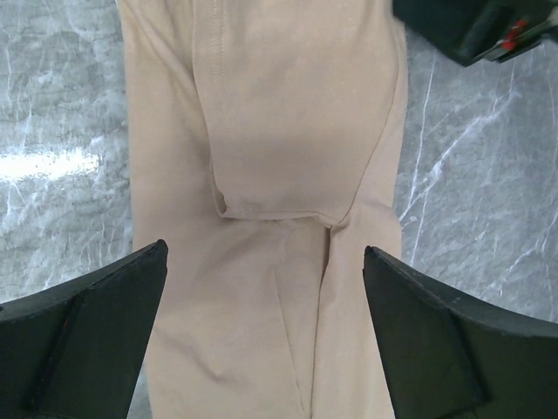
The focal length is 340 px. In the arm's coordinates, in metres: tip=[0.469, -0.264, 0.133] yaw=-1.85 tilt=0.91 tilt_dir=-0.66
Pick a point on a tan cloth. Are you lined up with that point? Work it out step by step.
Tan cloth: pixel (268, 104)
Spot straight below the gripper: (205, 226)
Offset right in the image ≈ 0.048 m
Offset up in the image ≈ 0.092 m
Image right, in the arm's axes = (cos(yaw), sin(yaw)) = (cos(-1.85), sin(-1.85)) = (-0.276, -0.961)
Image up, in the arm's axes = (-sin(yaw), cos(yaw)) = (0.961, -0.276)
Move = offset right × image right + offset up × image up = 0.048 × (-0.276, -0.961) + 0.092 × (0.961, -0.276) = (0.075, -0.072) m
Goal = tip + move = (0.469, -0.264) + (0.075, -0.072) = (0.544, -0.336) m
Distance to move = √(0.075² + (-0.072)²) = 0.104 m
Lined up (within 0.02 m)? 0.104 ≥ 0.02, so no
